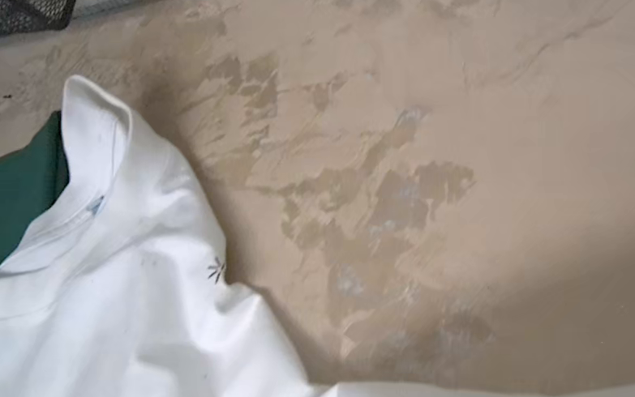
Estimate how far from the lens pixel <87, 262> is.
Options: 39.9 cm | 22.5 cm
39.9 cm
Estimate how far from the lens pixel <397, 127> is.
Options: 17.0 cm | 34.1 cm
34.1 cm
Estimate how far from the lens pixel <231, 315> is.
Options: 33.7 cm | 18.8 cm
33.7 cm
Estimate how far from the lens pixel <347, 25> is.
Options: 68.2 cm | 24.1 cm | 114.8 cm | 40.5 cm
40.5 cm
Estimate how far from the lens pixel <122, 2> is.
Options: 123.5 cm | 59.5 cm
59.5 cm
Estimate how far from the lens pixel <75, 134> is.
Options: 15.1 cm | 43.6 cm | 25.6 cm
43.6 cm
